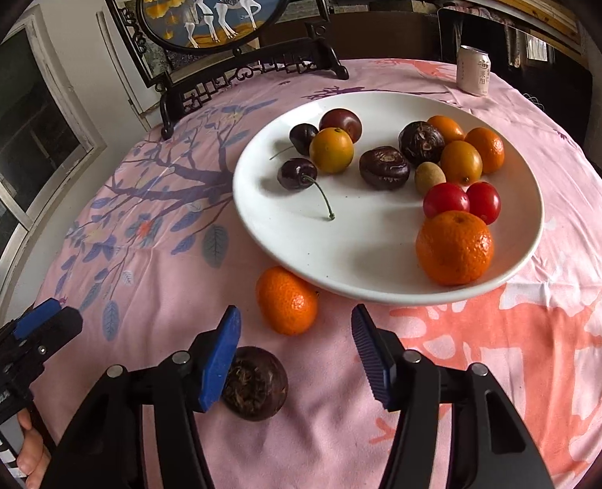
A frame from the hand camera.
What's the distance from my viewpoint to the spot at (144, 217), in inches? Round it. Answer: 10
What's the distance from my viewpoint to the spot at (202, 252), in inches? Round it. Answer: 7
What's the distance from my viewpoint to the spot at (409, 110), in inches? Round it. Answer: 9
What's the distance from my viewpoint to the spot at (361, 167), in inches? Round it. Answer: 7
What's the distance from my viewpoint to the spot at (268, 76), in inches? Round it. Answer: 19
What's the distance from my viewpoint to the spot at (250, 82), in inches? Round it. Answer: 18
